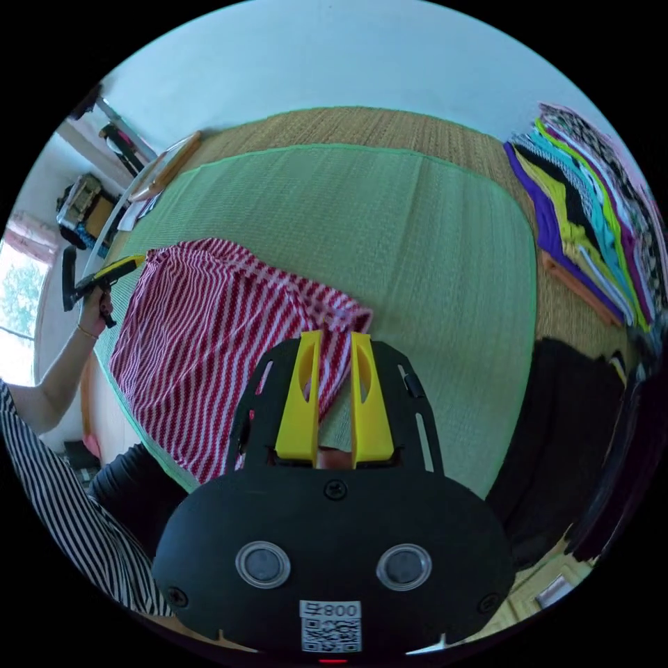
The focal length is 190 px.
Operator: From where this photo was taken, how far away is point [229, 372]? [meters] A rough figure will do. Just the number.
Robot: 0.27
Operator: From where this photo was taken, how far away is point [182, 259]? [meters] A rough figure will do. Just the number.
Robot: 0.32
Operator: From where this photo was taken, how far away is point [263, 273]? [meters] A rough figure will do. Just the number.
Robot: 0.28
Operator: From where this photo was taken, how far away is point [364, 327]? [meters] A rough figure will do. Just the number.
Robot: 0.24
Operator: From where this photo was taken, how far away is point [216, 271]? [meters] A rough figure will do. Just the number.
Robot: 0.30
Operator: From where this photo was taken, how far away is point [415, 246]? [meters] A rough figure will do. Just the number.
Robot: 0.26
